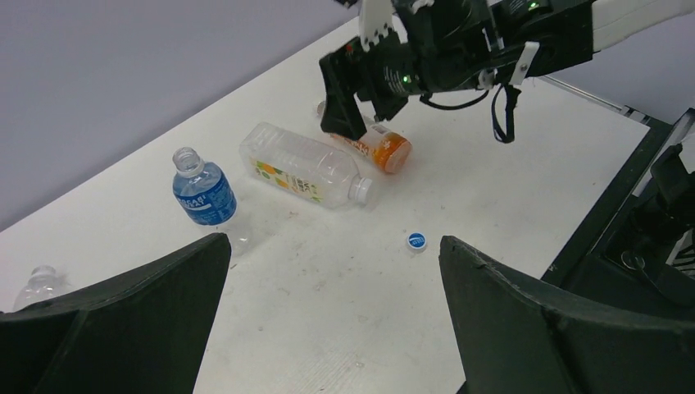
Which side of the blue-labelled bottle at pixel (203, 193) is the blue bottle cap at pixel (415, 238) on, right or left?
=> Right
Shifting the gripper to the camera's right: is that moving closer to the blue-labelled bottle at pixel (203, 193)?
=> No
